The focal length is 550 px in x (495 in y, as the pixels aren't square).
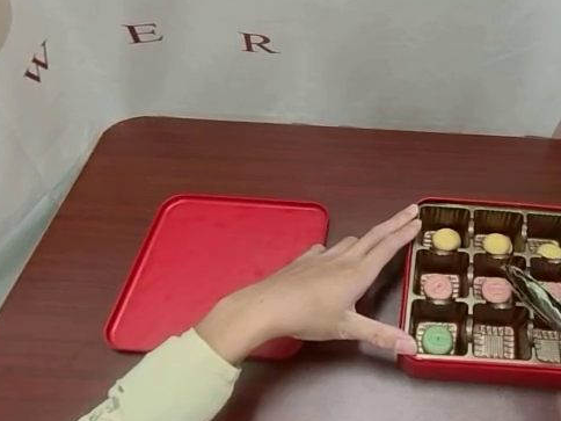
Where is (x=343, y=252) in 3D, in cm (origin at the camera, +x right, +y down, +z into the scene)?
(5.8, 4.3, 51.8)

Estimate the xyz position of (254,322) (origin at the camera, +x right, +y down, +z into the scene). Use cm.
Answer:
(-1.6, 9.2, 45.1)

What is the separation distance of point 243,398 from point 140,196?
0.892 feet

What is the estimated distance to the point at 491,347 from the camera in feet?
1.71

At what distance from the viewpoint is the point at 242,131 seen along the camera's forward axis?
73.0 centimetres

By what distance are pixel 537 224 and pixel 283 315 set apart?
0.990 ft

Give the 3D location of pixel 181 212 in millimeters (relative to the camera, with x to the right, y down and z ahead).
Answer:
(-104, 0, 660)

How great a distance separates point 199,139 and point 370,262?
0.33 meters

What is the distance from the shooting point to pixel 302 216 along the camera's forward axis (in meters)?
0.63

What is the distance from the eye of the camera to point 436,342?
52.2 cm

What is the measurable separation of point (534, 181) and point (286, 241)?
0.30m

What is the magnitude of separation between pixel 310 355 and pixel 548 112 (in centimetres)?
40.6

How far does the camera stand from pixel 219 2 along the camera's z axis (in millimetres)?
560

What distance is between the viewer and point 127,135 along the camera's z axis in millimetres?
741

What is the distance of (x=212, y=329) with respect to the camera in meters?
0.45

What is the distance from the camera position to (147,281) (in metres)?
0.62

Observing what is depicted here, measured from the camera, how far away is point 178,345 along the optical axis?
0.45 meters
